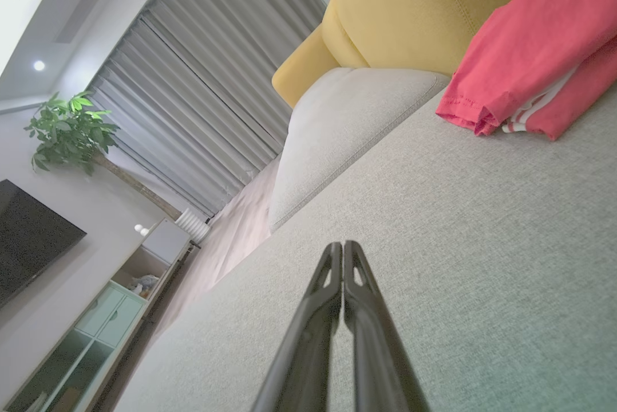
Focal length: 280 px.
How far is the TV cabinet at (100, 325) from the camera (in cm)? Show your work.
Actual span ~ 36.9 cm
Edge pixels: (83, 312), (127, 347)
Apparent span = sqrt((127 - 83)**2 + (347 - 312)**2) = 56 px
Depth = focal length * actual span / apparent span = 280 * 36.9 / 56 = 184.5 cm
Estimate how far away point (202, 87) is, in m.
3.296
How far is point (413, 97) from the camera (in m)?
0.585
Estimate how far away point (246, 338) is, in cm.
30.1
